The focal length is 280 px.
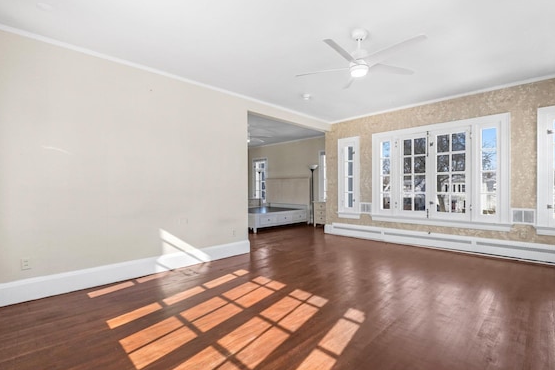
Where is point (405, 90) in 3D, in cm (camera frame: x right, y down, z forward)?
(223, -164, 494)

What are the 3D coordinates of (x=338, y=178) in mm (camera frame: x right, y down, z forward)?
(1554, -156, 7161)

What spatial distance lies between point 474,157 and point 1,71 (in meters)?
6.78

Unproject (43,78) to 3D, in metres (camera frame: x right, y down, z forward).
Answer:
(-2.63, -1.19, 3.17)

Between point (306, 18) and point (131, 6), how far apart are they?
5.39 feet

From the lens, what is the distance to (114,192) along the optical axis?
3.63 metres

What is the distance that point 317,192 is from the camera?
366 inches

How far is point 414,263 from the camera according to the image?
4.46m

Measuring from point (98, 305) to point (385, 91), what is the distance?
521 centimetres

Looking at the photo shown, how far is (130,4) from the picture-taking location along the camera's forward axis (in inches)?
102

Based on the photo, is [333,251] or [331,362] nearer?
[331,362]

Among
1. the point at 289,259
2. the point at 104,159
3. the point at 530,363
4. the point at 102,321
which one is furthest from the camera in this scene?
the point at 289,259

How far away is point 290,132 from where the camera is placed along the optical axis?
339 inches

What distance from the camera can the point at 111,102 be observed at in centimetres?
364

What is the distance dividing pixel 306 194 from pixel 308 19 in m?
7.14

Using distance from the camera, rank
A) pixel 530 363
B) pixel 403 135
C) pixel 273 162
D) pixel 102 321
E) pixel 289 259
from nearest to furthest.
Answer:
pixel 530 363 → pixel 102 321 → pixel 289 259 → pixel 403 135 → pixel 273 162

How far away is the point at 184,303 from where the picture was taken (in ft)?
9.68

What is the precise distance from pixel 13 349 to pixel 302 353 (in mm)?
2228

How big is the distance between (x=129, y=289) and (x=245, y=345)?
6.41 ft

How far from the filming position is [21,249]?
2.97 m

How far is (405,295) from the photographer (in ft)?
10.3

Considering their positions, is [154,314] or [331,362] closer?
[331,362]

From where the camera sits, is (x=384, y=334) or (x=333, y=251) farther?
(x=333, y=251)
